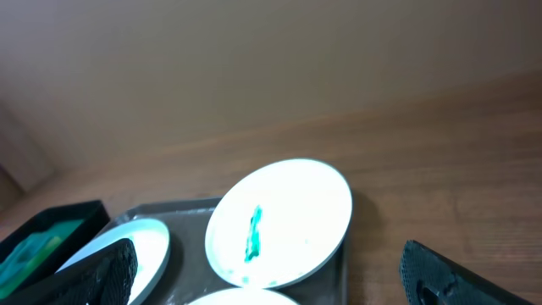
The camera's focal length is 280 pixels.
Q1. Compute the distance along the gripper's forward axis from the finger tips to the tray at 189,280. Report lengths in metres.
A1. 0.158 m

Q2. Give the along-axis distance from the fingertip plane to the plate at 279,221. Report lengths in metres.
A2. 0.207 m

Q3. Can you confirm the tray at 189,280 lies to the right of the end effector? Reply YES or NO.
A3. NO

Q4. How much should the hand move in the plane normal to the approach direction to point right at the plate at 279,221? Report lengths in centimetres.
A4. Right 1.3 cm, down 15.3 cm

